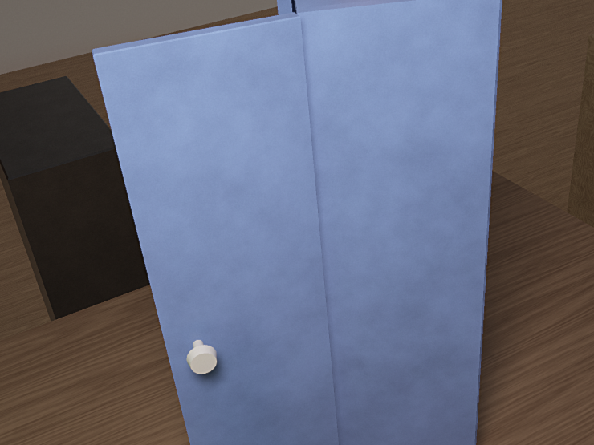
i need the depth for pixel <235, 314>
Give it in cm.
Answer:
67.7
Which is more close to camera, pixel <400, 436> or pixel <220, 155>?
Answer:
pixel <220, 155>
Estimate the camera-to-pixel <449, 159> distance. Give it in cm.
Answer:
63.5
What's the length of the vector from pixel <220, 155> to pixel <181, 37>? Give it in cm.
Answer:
10.1
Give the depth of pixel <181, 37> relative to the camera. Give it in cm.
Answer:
53.8
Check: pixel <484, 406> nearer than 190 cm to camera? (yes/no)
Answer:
yes
